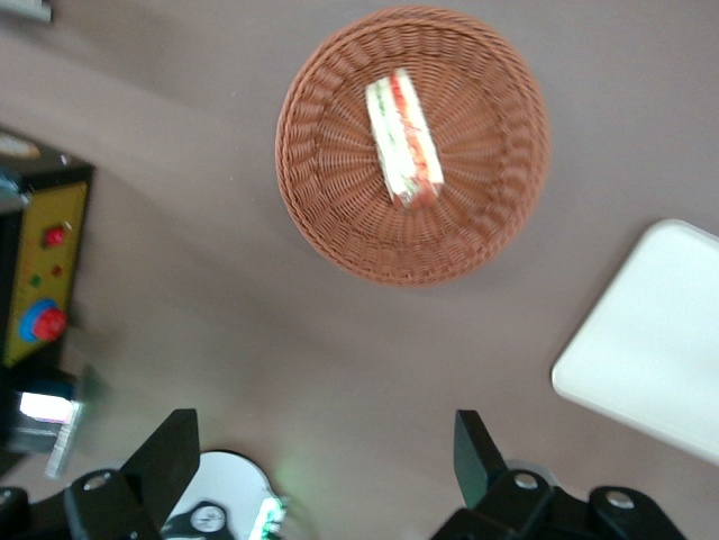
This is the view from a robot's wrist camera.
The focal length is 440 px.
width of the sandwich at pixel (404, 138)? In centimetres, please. Probably around 5.4 cm.
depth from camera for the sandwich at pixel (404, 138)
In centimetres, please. The camera is 43.1 cm from the sandwich at pixel (404, 138).
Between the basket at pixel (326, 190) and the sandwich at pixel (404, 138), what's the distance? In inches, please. Roughly 5.4 in in a straight line.
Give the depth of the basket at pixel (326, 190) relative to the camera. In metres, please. It's about 0.531 m away.
